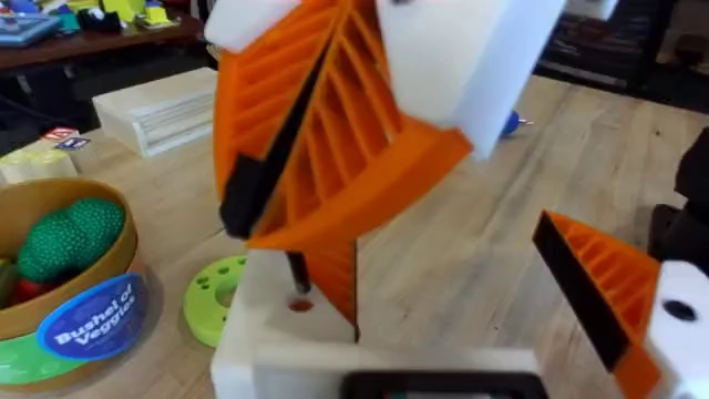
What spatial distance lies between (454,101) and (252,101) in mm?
73

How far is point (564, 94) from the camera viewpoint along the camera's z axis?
0.787 meters

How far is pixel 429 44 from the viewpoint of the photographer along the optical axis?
92 mm

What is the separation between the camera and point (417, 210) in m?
0.471

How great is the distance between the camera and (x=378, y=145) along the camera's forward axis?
4.26 inches

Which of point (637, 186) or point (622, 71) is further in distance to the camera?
point (622, 71)

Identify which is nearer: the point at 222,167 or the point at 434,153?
the point at 434,153

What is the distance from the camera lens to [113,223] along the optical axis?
28.5 cm

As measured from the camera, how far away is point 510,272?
1.309 ft

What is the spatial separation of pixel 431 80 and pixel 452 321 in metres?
0.295

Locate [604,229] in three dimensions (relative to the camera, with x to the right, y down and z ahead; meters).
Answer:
(0.287, 0.030, 0.458)

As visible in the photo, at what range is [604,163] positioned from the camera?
22.77 inches

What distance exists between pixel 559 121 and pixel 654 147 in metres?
0.140

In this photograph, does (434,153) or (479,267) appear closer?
(434,153)

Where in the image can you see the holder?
(267, 326)

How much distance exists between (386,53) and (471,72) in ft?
0.075

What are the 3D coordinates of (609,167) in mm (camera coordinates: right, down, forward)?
(364, -50, 568)

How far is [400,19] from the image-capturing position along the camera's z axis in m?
0.096
